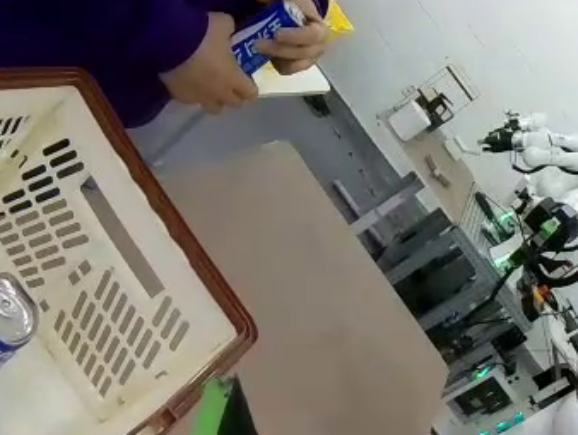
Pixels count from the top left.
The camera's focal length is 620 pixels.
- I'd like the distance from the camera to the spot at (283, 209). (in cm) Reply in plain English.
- Seen from the camera, the spot at (283, 209) lies at a depth of 99.0 centimeters.
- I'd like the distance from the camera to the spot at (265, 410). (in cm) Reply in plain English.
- Seen from the camera, the spot at (265, 410) lies at a depth of 69.5 centimeters.
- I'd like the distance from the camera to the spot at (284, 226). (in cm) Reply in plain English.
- Seen from the camera, the spot at (284, 226) lies at a depth of 96.4 centimeters.
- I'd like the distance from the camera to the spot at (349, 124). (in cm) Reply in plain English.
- Seen from the camera, the spot at (349, 124) lies at a depth of 365.0 centimeters.
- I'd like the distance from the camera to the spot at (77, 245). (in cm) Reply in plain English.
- Seen from the camera, the spot at (77, 245) lies at a depth of 47.2 centimeters.
